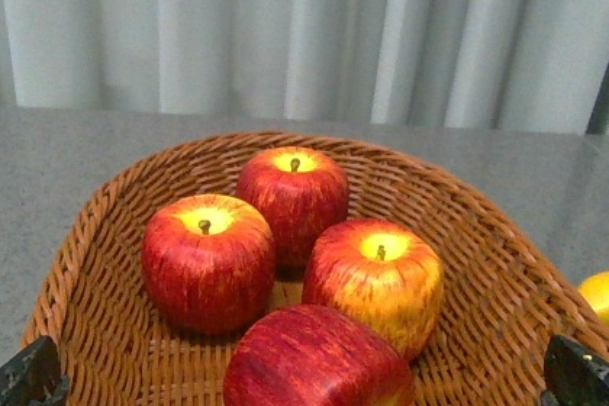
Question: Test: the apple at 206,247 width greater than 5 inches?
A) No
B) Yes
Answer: A

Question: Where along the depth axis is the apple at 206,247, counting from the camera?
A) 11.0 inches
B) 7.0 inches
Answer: A

